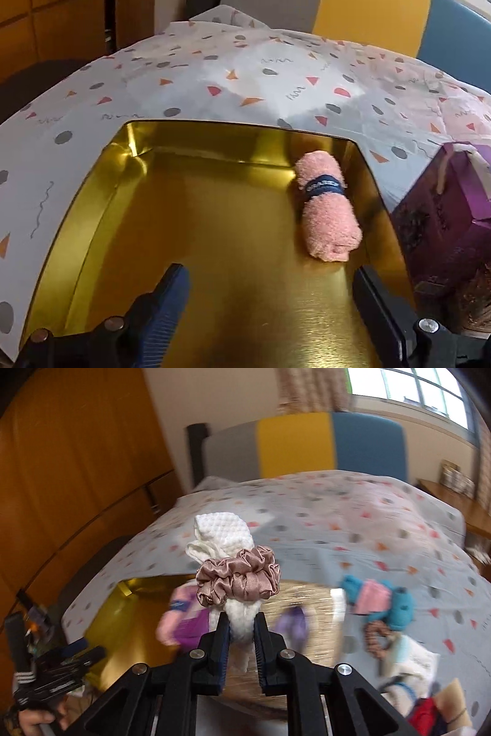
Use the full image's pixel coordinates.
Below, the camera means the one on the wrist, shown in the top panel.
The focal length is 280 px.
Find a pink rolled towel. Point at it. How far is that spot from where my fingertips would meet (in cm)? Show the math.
Where the fingertips would meet: at (268, 265), depth ≈ 13.1 cm
Pink rolled towel: at (329, 211), depth ≈ 24.6 cm
Forward = object depth − fingertip depth = 24.6 − 13.1 = 11.5 cm
Right of the fingertips ≈ 5.4 cm
Down from the fingertips ≈ -1.7 cm
Total distance = √(forward² + right² + down²) = √(11.5² + 5.4² + (-1.7)²) = 12.8 cm
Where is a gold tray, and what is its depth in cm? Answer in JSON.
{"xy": [227, 261], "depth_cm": 23.9}
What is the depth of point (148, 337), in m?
0.069
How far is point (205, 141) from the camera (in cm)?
32.1
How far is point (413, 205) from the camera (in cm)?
25.7
